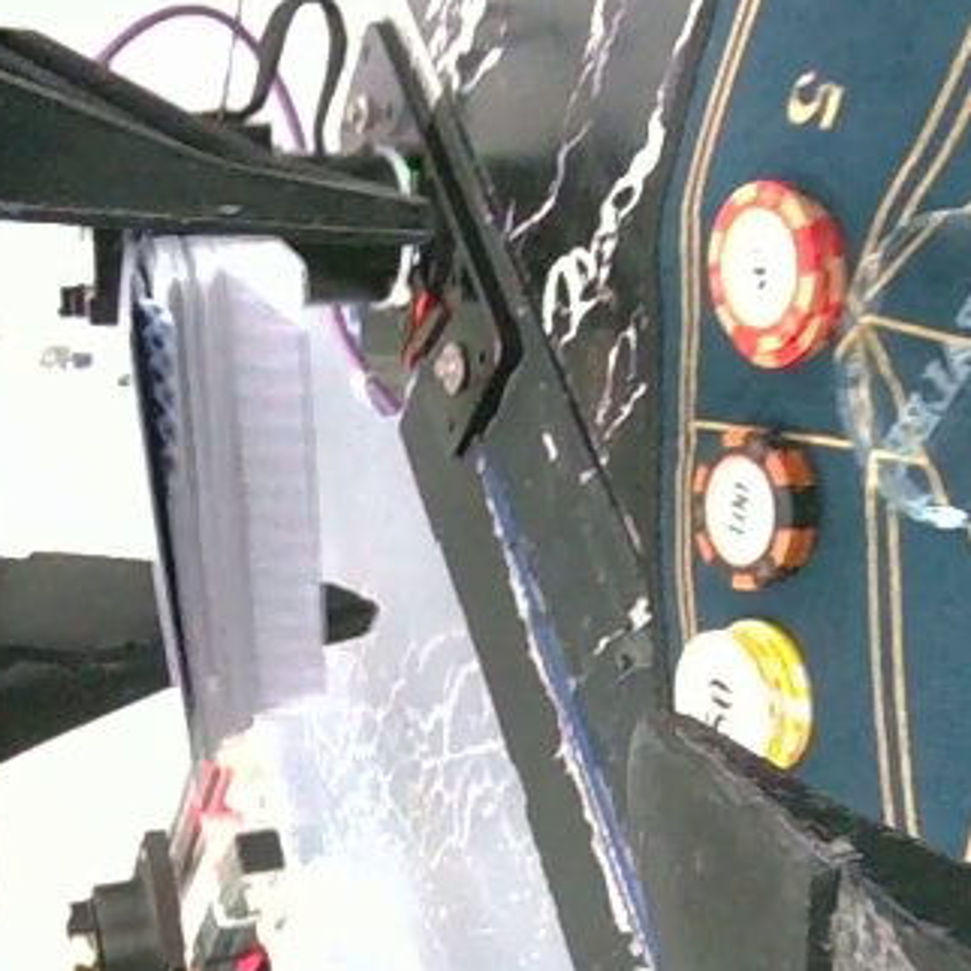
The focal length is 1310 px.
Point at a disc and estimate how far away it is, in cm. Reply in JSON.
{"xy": [779, 248], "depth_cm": 30.5}
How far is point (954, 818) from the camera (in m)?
0.28
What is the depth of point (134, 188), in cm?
17.9
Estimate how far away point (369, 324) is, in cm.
62.5
